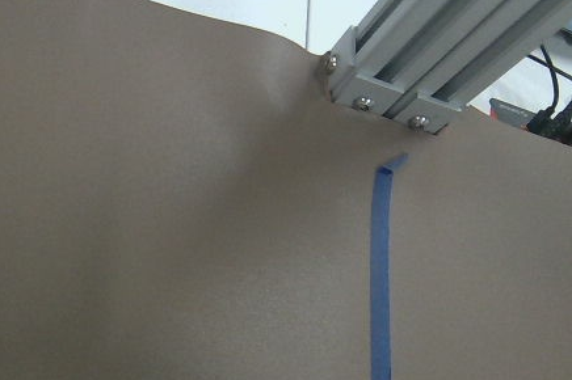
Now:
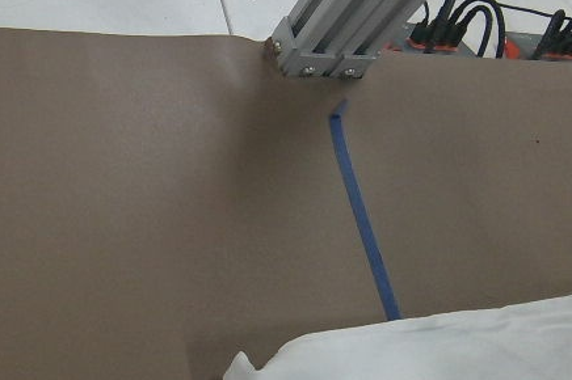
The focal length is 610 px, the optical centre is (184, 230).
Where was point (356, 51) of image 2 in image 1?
[435, 93]
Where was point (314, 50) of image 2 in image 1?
[377, 75]
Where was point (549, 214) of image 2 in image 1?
out of view
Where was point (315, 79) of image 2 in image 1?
[372, 117]
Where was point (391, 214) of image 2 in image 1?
[424, 319]
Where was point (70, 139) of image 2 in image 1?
[15, 93]
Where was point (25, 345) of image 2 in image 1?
out of view
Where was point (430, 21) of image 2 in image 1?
[557, 113]
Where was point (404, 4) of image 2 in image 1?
[514, 39]
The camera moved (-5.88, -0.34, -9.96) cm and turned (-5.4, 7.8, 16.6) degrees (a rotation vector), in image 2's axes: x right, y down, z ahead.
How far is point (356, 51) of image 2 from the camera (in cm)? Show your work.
In image 1: (435, 93)
Lens distortion: small
With the camera's turn undone = (435, 93) rotated by (5.4, -7.8, -16.6) degrees = (293, -16)
Disparity in y = -16 - 51 = -67 px
Pixels from centre = -16 - 230 = -246 px
Depth = (focal length * move down - pixels from centre * move ahead) / disparity = (610 * (-0.34) - (-246) * (-9.96)) / (-67) = (-207.4 - 2450.16) / (-67) = -2657.56 / (-67) = 39.7 cm
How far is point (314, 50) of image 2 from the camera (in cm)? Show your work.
In image 1: (377, 75)
Lens distortion: small
With the camera's turn undone = (377, 75) rotated by (5.4, -7.8, -16.6) degrees = (235, -20)
Disparity in x = 235 - 314 = -79 px
Pixels from centre = 235 - 184 = 51 px
Depth = (focal length * move right - pixels from centre * move ahead) / disparity = (610 * (-5.88) - 51 * (-9.96)) / (-79) = (-3586.8 - (-507.96)) / (-79) = -3078.84 / (-79) = 39.0 cm
